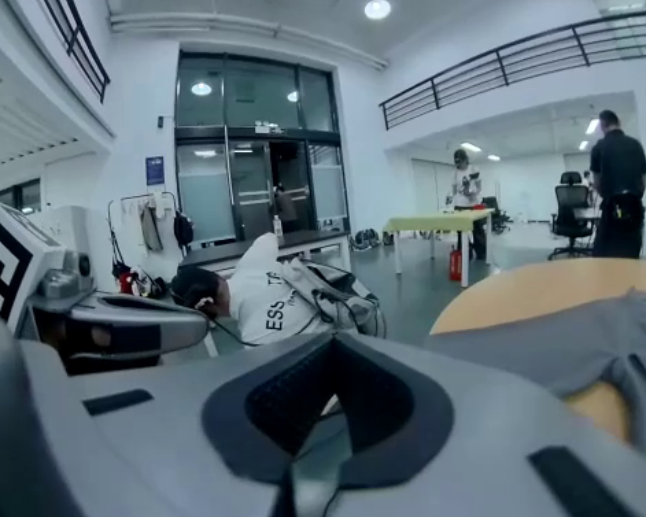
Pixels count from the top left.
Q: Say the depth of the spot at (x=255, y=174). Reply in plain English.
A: From the lens, the spot at (x=255, y=174) is about 373.6 centimetres away.
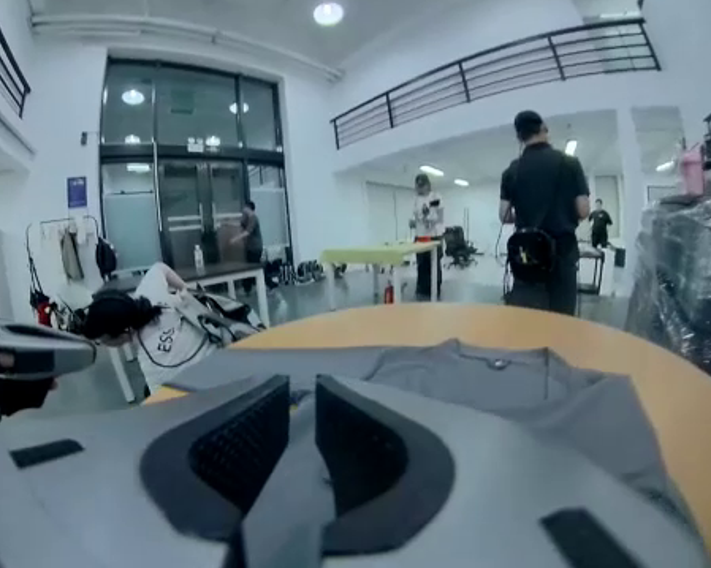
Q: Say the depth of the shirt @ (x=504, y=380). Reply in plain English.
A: From the lens, the shirt @ (x=504, y=380) is about 37.0 centimetres away.
